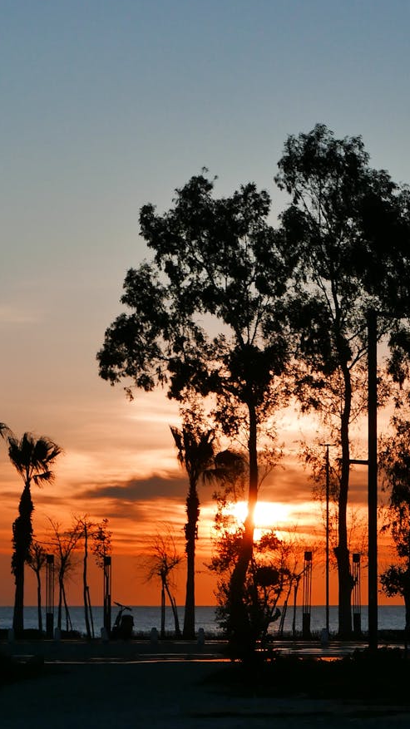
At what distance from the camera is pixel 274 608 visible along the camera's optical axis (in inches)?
1101

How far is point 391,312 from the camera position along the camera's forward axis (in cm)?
4890

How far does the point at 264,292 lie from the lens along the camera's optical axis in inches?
1919

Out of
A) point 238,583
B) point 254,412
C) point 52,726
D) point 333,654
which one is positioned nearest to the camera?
point 52,726

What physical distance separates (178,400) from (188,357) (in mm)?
1944

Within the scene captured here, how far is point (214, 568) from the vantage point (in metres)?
75.9

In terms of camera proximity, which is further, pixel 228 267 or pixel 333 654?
pixel 228 267

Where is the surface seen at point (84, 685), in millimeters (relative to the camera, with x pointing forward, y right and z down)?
(25387, -2709, 7212)

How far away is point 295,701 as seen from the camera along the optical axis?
21.4 m

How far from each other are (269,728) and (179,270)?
3417 cm

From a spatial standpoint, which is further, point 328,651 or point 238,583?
point 328,651

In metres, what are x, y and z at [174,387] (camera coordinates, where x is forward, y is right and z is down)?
(48.91, -1.33, 1.01)

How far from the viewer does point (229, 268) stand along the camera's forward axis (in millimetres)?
49368

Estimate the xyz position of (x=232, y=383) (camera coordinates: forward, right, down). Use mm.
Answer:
(48345, 1175, 818)

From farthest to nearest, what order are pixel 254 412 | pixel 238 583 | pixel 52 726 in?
pixel 254 412, pixel 238 583, pixel 52 726

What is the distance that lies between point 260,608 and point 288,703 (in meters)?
4.20

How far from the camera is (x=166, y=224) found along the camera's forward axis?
50679mm

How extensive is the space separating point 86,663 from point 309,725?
15.8 meters

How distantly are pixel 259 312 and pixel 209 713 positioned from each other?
99.5ft

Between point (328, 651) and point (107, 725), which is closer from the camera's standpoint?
point (107, 725)

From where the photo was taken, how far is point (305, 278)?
49493mm

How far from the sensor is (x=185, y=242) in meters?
50.4

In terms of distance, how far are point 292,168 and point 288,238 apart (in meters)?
3.86
